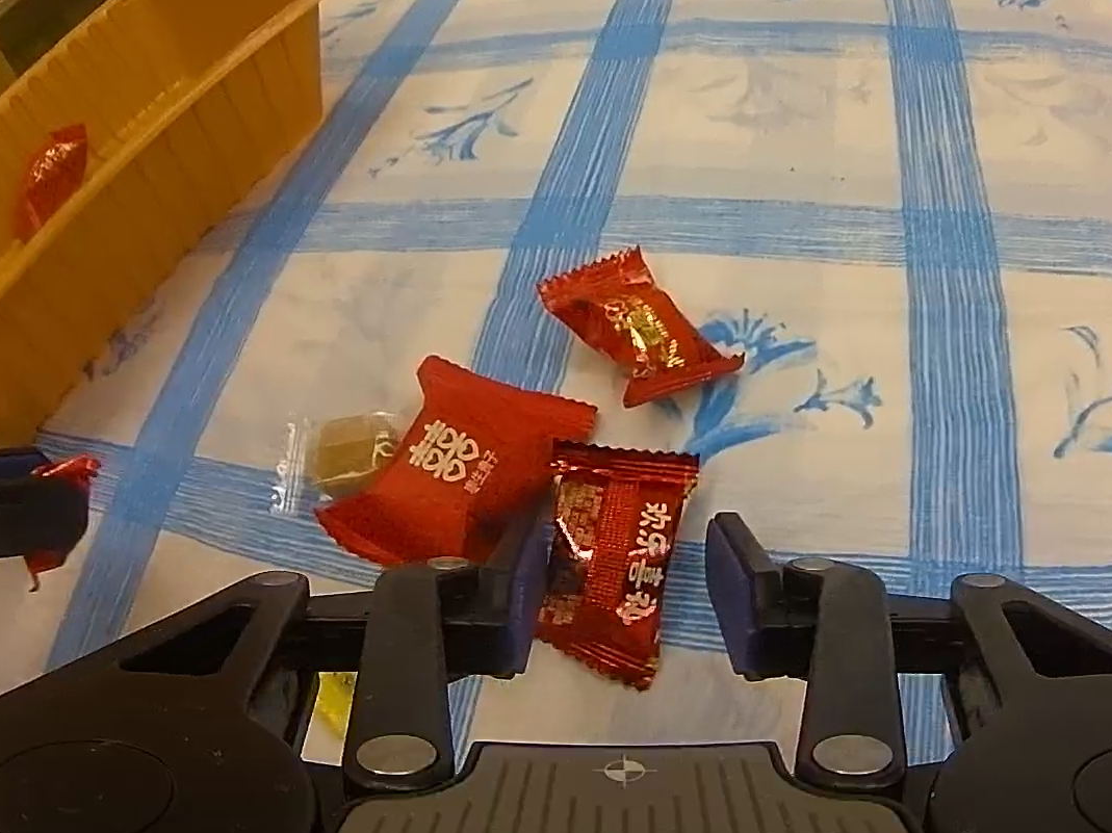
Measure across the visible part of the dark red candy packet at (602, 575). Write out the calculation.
Actual size ~ 5.0 cm
Edge pixels: (583, 666), (630, 450)
Apparent size = sqrt((630 - 583)**2 + (666 - 450)**2) = 221 px
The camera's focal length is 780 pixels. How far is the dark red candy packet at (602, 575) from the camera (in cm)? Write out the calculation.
Distance = focal length * actual size / apparent size = 780 * 5.0 / 221 = 17.6 cm
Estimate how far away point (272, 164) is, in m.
0.301
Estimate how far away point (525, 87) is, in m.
0.299
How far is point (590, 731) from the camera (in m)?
0.152
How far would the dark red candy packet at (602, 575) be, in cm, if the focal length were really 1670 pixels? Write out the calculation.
Distance = focal length * actual size / apparent size = 1670 * 5.0 / 221 = 37.8 cm
